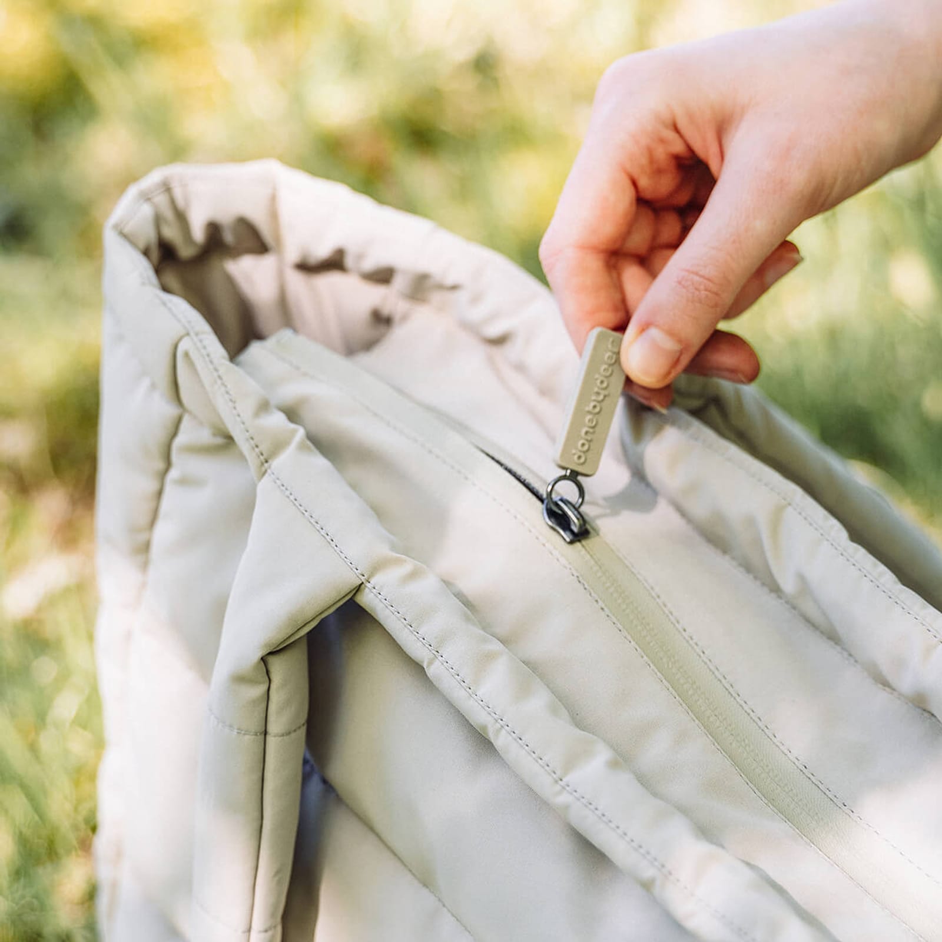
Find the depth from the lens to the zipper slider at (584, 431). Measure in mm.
About 383 mm
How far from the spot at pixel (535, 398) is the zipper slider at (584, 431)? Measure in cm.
About 5.1 cm
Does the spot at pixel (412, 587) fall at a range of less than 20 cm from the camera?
No
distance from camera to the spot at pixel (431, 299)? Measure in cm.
About 45.1 cm
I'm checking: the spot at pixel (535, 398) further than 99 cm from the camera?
No
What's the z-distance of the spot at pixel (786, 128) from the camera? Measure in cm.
About 40.3 cm
